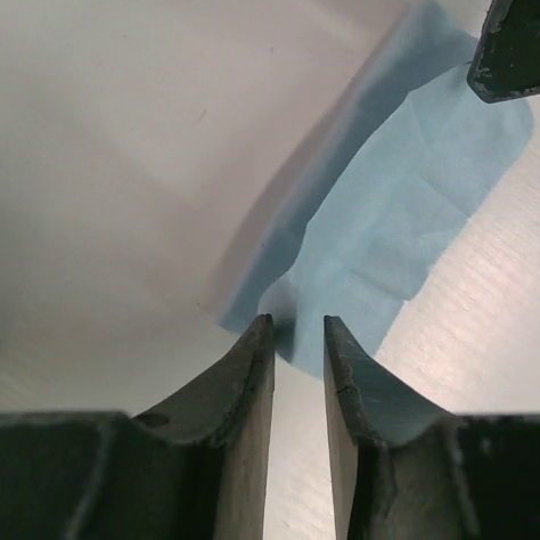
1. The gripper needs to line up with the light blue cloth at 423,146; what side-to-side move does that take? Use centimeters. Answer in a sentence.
The arm's lateral step to align the jaws with the light blue cloth at 423,146 is 4.6 cm to the right.
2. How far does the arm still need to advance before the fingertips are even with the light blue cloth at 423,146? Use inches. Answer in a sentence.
The gripper's remaining advance to be level with the light blue cloth at 423,146 is 2.6 in.
